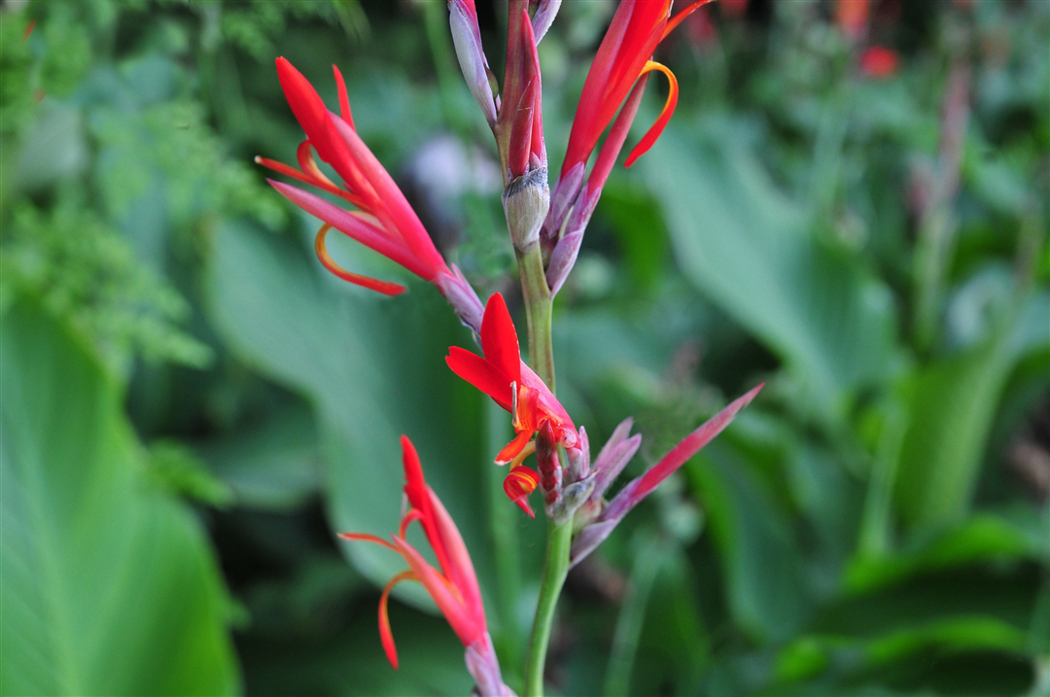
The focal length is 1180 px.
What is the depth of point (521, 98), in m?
0.199
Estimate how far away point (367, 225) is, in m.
0.226
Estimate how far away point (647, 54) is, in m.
0.215
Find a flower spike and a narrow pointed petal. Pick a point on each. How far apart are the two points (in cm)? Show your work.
Flower spike: pixel (360, 192), depth ≈ 22.1 cm
Narrow pointed petal: pixel (655, 477), depth ≈ 22.3 cm
Gap in the image plane ≈ 7.7 cm
Depth gap = 22.3 - 22.1 = 0.2 cm
Total distance = sqrt(gap in the image plane^2 + depth gap^2) = sqrt(7.7^2 + 0.2^2) = 7.7 cm
